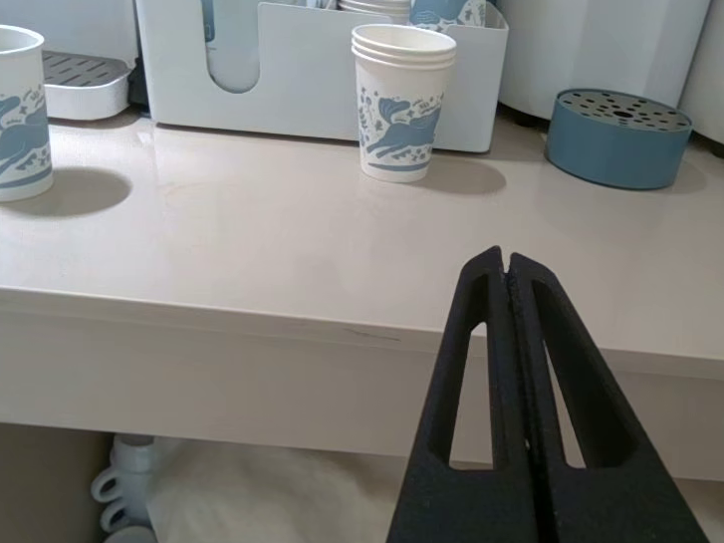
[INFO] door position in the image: Not in this picture
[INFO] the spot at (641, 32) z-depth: 0.561 m
